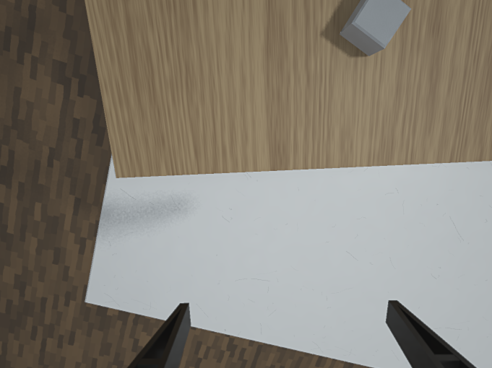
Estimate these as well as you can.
**Question:** From the wrist camera view, how far is the cube from the fingertips? Measure in meters. A rough figure will do. Reply in plain English.
**Answer:** 0.22 m.

**Question:** From the wrist camera view, how far is the surface at (232,115) from the fingertips? Measure in meters. A rough figure will do. Reply in plain English.
**Answer:** 0.20 m.

**Question:** From the wrist camera view, how far is the surface at (158,315) from the fingertips? Measure in meters. A rough figure will do. Reply in plain English.
**Answer:** 0.27 m.

**Question:** From the wrist camera view, how far is the surface at (417,19) from the fingertips? Measure in meters. A rough figure will do. Reply in plain English.
**Answer:** 0.27 m.

